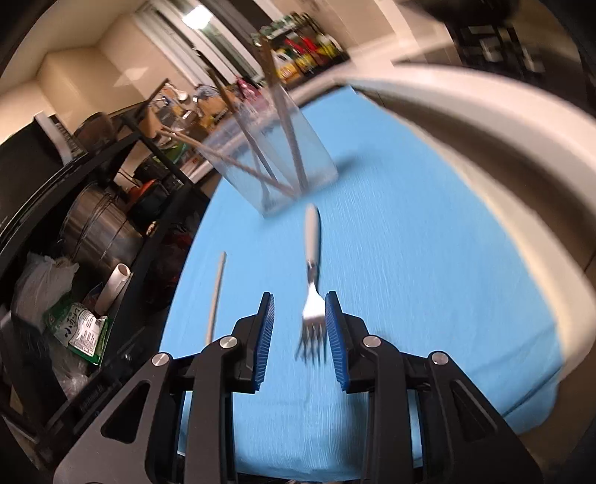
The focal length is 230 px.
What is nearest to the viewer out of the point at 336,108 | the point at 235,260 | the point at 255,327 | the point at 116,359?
the point at 255,327

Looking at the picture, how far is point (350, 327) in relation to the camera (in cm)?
9.0

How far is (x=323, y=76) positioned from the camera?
2.965 feet

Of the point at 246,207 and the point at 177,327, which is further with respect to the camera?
the point at 246,207

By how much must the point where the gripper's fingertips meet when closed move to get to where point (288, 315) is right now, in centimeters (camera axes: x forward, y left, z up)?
(8.5, 1.0, -3.2)

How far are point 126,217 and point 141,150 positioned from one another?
83.5 cm

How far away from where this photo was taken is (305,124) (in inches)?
10.72

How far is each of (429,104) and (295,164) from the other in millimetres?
238

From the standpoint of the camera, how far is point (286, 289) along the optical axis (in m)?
0.238

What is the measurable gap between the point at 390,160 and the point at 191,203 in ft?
3.459

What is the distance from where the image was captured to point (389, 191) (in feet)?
0.781

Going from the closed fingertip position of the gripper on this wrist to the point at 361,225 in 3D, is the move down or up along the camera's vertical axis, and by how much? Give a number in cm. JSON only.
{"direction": "up", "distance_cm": 5.6}

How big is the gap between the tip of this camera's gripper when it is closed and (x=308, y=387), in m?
0.080

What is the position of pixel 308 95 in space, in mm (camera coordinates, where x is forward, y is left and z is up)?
(804, -45, 615)

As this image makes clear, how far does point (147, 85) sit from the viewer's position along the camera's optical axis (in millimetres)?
1044

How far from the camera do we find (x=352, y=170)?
1.006 feet

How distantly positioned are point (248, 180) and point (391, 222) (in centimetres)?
21.5

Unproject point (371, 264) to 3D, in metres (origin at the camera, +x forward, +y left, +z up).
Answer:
(0.195, -0.065, -0.018)

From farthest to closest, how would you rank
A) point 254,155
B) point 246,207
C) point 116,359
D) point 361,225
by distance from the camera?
point 246,207
point 254,155
point 361,225
point 116,359

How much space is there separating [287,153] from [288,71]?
111.1cm

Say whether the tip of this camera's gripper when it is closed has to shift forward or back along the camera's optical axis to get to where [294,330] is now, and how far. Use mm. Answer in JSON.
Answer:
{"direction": "forward", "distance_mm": 69}

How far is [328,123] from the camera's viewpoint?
1.591 ft

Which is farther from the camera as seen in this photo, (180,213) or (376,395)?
(180,213)

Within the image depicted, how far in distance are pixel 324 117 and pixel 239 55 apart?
3.946 ft

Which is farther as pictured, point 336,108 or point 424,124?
point 336,108

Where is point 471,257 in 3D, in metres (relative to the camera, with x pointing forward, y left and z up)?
(0.138, -0.133, -0.010)

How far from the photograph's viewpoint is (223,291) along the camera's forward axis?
30.8cm
